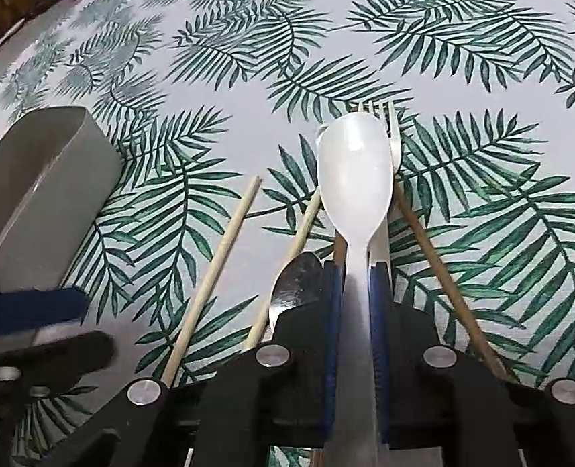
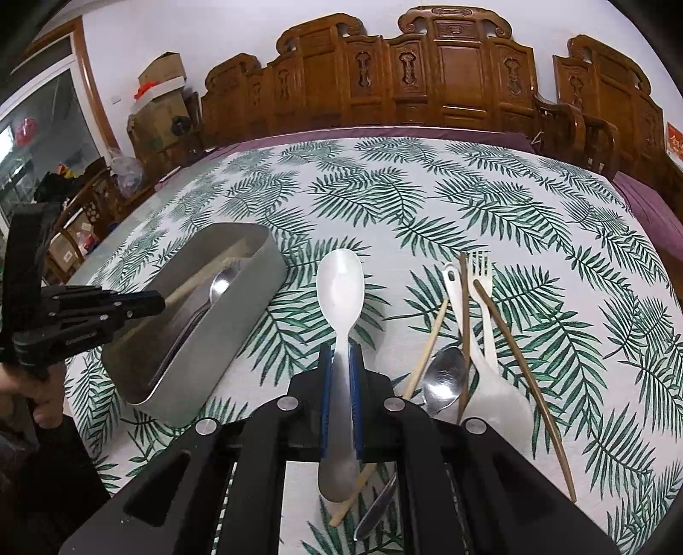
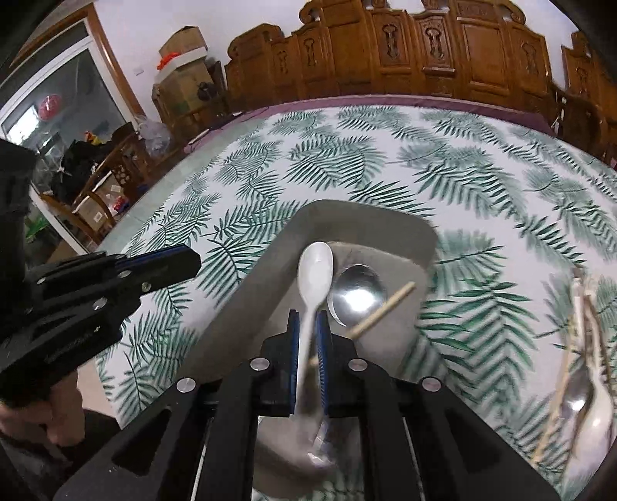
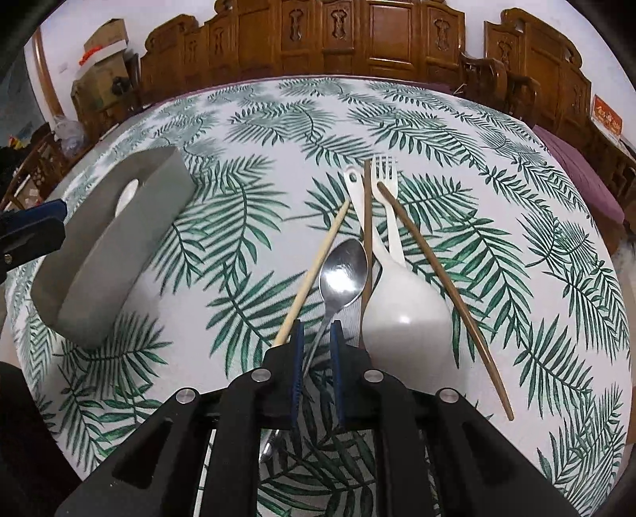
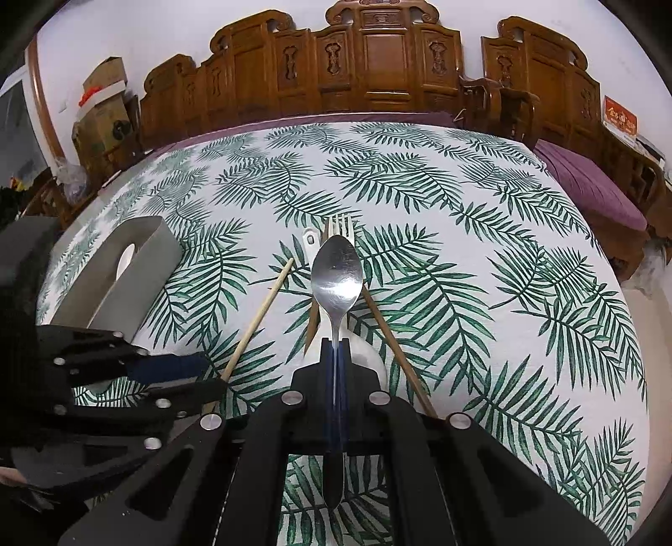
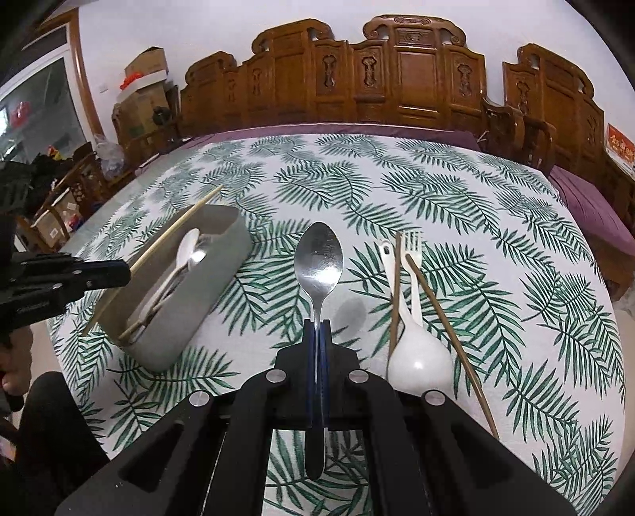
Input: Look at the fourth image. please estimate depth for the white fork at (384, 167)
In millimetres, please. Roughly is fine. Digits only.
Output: 226
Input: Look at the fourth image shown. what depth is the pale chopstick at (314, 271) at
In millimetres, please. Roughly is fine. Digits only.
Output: 165
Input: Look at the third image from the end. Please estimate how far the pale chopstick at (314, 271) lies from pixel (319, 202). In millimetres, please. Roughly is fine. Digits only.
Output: 68
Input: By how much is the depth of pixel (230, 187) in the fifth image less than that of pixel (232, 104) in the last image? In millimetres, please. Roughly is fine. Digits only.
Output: 950
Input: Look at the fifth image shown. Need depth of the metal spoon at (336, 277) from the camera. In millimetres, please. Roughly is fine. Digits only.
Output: 142
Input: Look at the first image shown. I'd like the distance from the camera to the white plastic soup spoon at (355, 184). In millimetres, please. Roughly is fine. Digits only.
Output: 161
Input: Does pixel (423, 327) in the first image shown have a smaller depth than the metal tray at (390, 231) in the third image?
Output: yes
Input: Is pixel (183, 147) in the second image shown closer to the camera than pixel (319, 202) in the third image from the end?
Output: no
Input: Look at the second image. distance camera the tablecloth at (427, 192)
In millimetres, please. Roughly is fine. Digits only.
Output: 344
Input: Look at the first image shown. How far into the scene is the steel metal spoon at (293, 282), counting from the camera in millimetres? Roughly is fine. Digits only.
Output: 181
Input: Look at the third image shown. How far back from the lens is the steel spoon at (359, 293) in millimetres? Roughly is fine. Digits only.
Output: 175
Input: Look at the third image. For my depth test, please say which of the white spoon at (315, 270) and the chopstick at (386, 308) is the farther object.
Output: white spoon
